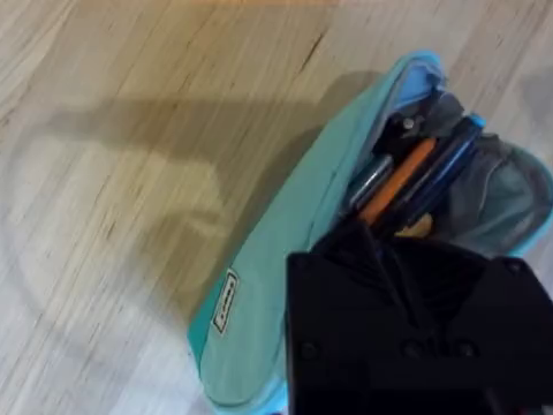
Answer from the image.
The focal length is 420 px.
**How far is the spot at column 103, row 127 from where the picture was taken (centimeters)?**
Close to 26.6 centimeters.

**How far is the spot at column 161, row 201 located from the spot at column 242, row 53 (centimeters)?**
roughly 11.1 centimeters

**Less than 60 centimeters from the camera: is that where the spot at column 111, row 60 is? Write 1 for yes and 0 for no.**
1

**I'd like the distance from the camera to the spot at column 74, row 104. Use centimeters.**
Looks like 26.4 centimeters.

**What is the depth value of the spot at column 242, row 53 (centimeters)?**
Estimated at 28.1 centimeters.

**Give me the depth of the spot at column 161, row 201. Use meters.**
I'd estimate 0.273 meters.

